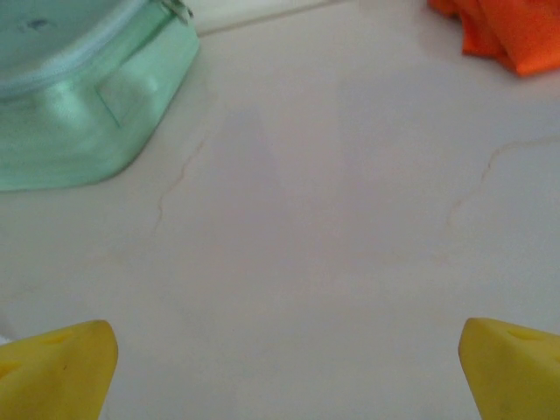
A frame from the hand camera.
(1) How far back from the lens is the point at (388, 236)? Report lengths in inches. Answer in JSON.
Solution: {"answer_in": 7.4}
(2) Estimate how far from the lens the point at (143, 36) is. Report lengths in inches. Answer in JSON.
Solution: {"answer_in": 11.2}
(3) Give me the range from the camera to the point at (449, 22). Report lengths in inches. Answer in JSON.
Solution: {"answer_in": 12.7}
(4) Report the depth value at the point at (199, 402). Report lengths in inches. Answer in JSON.
Solution: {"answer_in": 6.0}
(5) The point at (355, 76) or the point at (165, 335): which one is farther away from the camera? Answer in JSON.
Solution: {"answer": "point at (355, 76)"}
(6) Taking depth into account, what's the distance between the point at (143, 36) and the point at (165, 335)? Report lengths in inches. Answer in JSON.
Solution: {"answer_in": 9.5}
(7) How far apart, point to point, are the point at (355, 76) and the point at (199, 402)? Report lengths in inches. Answer in JSON.
Solution: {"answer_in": 10.5}
